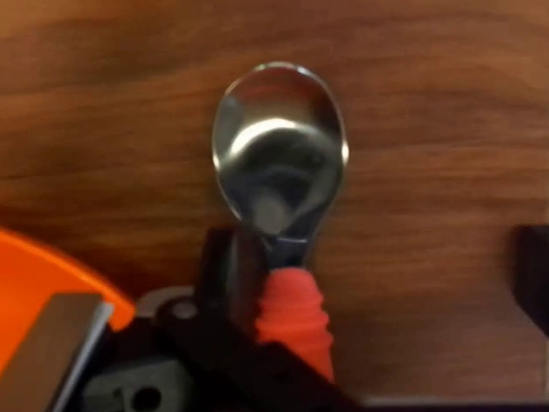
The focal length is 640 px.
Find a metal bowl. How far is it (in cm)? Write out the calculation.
Position in the image: (280, 148)
Endpoints: (260, 65), (304, 259)
Span in pixels = sqrt((304 - 260)^2 + (259 - 65)^2) = 199 px
Actual span: about 5.0 cm
Distance = focal length * actual span / span in pixels = 640 * 5.0 / 199 = 16.1 cm
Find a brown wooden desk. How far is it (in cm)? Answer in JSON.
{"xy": [446, 43], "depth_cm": 14.9}
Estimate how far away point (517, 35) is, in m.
0.148
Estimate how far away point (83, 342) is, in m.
0.107
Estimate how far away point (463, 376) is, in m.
0.174
